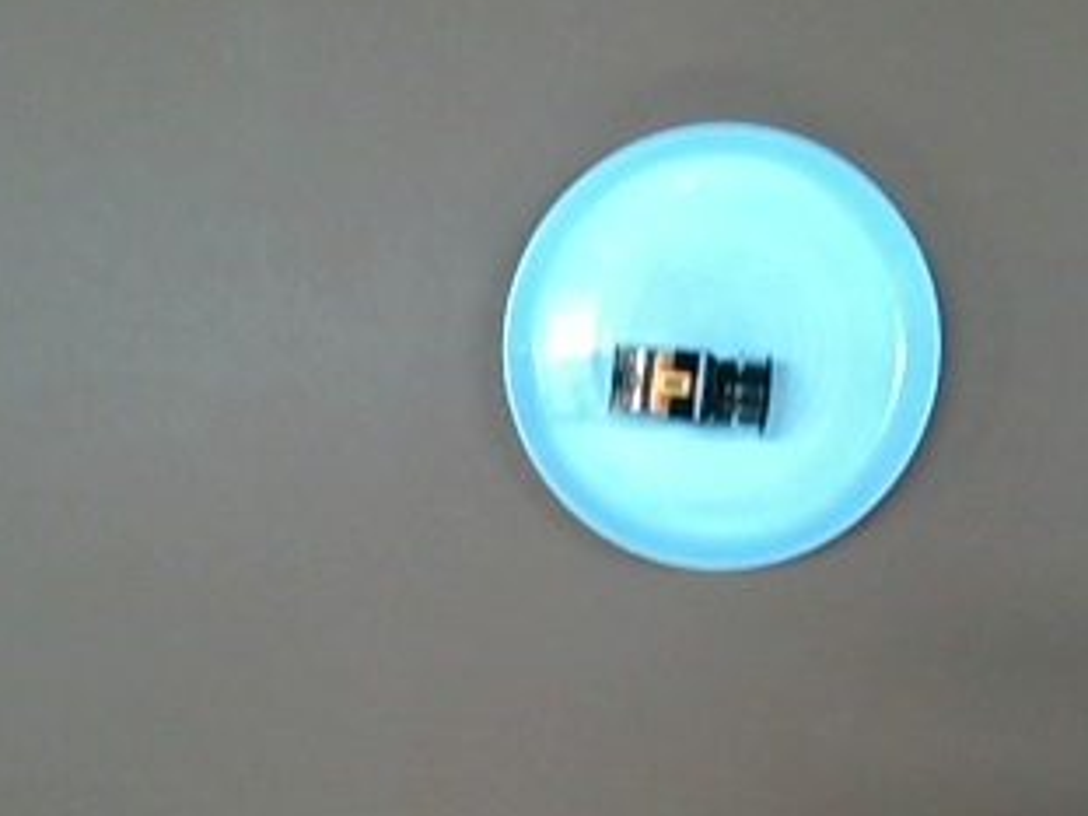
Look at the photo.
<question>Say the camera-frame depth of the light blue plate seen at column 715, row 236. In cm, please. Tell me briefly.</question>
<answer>I'd estimate 58.4 cm.</answer>
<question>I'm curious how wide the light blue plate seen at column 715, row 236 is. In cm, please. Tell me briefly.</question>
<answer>18.7 cm wide.</answer>
